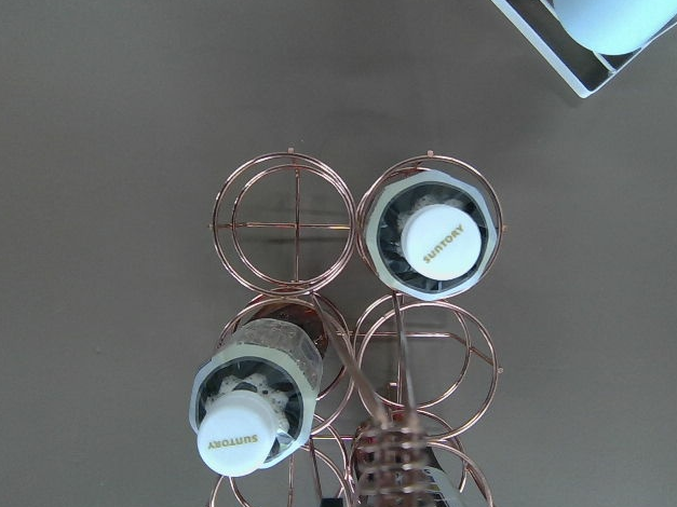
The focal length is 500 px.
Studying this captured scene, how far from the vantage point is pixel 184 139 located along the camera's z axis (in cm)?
42.0

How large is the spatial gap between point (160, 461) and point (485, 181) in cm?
36.6

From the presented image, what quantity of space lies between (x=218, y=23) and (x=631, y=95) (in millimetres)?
345

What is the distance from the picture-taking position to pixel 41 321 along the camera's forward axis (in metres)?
0.430

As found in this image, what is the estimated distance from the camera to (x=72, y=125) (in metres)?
0.421

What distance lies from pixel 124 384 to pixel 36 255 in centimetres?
13.4

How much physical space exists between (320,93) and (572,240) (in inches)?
9.59

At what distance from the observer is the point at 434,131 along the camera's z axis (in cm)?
41.7

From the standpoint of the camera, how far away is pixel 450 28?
412mm

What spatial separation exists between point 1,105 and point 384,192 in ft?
1.142

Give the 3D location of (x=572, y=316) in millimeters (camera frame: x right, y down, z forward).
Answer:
(198, 53, 423)

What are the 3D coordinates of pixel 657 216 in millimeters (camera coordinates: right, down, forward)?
(266, -31, 417)

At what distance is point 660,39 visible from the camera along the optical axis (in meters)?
0.410

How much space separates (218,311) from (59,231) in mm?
150

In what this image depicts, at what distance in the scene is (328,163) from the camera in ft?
1.377

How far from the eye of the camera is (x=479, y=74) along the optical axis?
414mm

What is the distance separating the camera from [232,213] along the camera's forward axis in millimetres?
423

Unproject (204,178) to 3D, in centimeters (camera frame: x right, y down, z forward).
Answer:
(-11.2, -6.3, 42.2)
